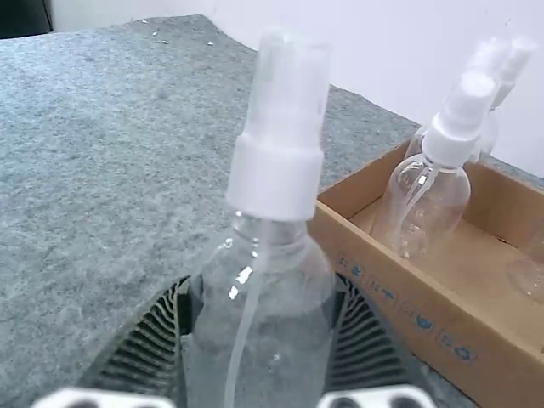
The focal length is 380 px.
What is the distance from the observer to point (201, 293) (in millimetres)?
111

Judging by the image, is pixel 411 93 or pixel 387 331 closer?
pixel 387 331

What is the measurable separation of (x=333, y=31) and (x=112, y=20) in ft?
1.626

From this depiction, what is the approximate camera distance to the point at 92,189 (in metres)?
0.311

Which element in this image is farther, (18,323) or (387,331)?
(18,323)

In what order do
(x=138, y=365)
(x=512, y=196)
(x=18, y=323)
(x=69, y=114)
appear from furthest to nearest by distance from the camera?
(x=69, y=114), (x=512, y=196), (x=18, y=323), (x=138, y=365)

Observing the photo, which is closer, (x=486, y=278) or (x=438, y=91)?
(x=486, y=278)

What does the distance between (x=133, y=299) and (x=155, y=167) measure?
13.5 centimetres

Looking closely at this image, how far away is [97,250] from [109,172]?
0.085m

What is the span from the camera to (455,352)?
0.216m

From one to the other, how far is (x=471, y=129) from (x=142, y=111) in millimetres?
339

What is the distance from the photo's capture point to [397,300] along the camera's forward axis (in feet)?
0.765

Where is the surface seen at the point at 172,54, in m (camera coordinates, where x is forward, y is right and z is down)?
(0.540, -0.152, -0.210)

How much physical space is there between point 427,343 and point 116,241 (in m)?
0.216

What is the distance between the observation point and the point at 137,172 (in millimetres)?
328

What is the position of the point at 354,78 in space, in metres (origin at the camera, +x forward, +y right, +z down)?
(0.509, 0.099, -0.167)

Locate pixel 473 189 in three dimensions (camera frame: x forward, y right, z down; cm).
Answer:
(31.4, 15.7, -1.2)

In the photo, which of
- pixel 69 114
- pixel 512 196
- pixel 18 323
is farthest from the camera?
pixel 69 114

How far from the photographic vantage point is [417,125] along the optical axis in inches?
18.50

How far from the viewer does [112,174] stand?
32.5 cm

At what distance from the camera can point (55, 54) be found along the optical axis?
0.504 m

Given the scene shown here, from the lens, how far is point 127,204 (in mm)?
299

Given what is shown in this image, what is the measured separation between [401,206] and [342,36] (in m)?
0.363
